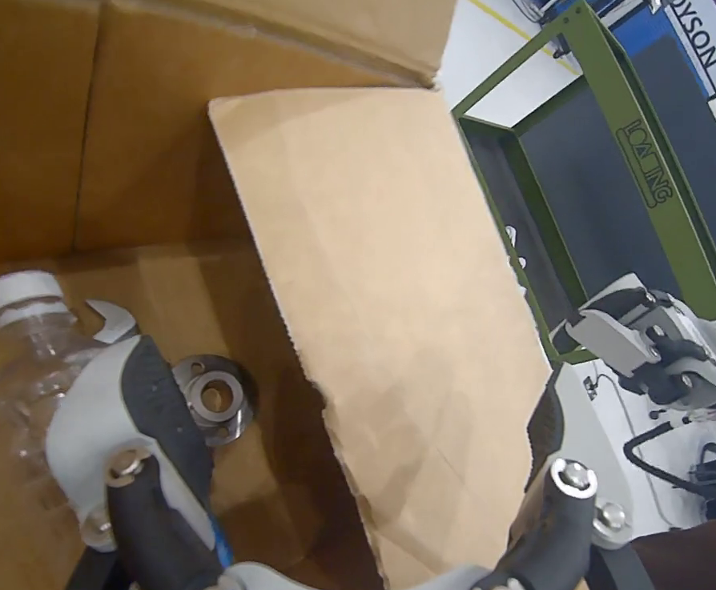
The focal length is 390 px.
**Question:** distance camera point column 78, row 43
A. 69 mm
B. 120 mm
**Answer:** B

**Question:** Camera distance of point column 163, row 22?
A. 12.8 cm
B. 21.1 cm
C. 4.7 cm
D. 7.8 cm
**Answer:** A

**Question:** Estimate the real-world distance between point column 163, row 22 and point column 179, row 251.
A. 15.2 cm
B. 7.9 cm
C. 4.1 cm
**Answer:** A

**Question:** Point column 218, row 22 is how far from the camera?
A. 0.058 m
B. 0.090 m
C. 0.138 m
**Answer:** C

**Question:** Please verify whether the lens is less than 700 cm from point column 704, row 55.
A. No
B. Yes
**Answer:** B

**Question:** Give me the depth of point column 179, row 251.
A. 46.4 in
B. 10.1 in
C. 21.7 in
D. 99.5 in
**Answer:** B

